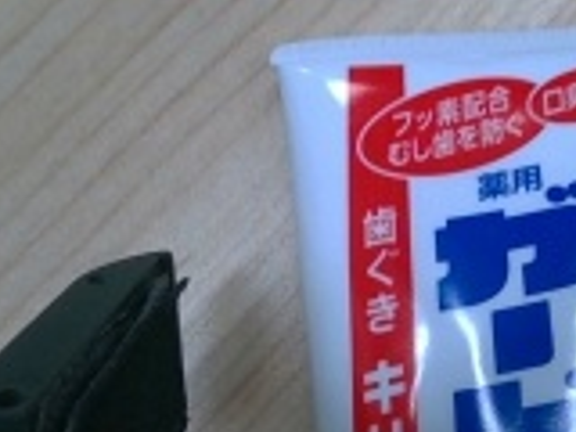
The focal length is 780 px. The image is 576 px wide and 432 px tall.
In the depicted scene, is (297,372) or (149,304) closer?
(149,304)

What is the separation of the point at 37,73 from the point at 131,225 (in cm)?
2.9

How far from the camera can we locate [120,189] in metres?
0.12

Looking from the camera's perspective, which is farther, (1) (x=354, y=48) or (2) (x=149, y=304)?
(1) (x=354, y=48)

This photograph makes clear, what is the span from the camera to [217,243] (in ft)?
0.39

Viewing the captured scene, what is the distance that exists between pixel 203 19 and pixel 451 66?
41 millimetres

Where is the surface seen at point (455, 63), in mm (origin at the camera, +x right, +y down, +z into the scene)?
(23, -20, 104)

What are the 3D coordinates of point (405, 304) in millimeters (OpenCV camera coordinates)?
(14, 11, 92)

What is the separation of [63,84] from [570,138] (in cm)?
7.7

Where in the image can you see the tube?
(513, 401)

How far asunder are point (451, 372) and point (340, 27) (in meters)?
0.06

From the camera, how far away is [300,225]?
0.338 feet

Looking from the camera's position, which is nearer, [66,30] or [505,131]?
[505,131]

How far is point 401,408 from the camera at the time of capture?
88mm

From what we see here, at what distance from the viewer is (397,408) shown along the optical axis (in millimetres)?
88

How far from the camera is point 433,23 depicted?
0.387ft

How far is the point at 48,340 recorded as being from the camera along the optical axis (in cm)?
7.5

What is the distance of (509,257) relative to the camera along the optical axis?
9.3 cm
